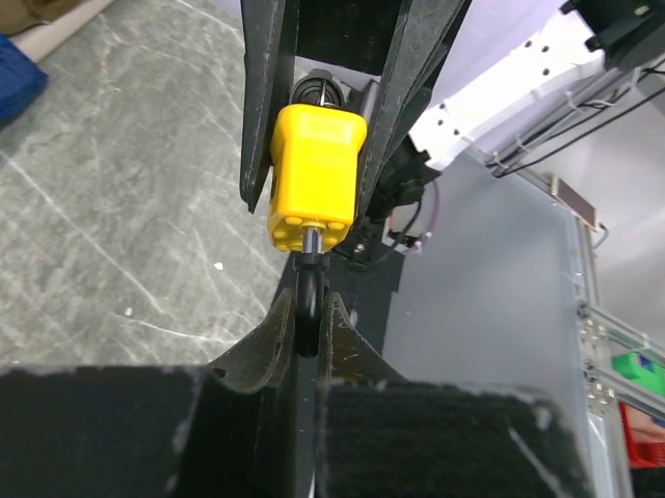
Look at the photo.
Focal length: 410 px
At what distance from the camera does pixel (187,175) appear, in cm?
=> 50.0 cm
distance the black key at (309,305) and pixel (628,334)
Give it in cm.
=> 85.2 cm
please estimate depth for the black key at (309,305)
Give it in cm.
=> 11.9 cm
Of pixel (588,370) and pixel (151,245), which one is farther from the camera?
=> pixel (588,370)
